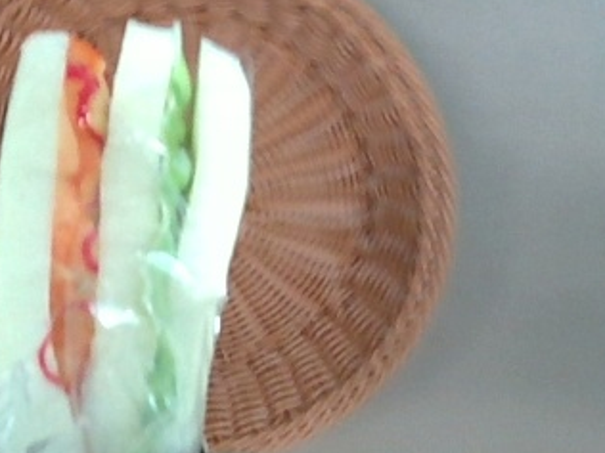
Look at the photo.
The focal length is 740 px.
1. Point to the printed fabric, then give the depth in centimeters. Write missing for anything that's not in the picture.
missing
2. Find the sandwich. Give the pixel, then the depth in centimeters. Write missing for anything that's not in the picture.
column 115, row 280, 14.0 cm
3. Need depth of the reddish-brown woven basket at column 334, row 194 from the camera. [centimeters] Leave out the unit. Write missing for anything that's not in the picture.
43.5
